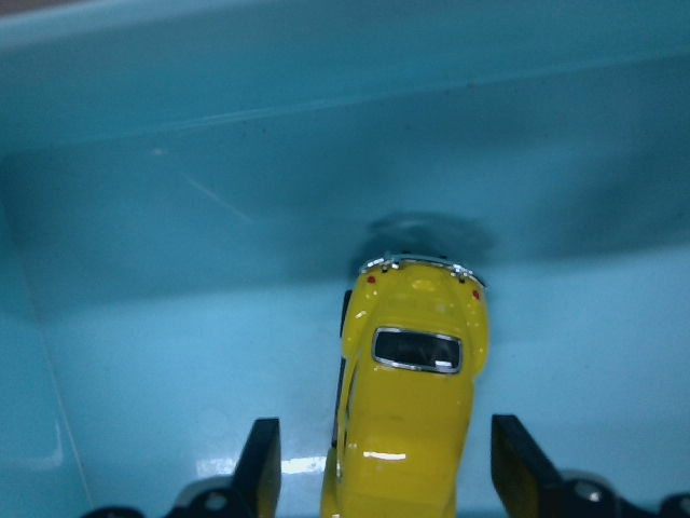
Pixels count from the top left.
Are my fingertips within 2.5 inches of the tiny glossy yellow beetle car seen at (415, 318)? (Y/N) Y
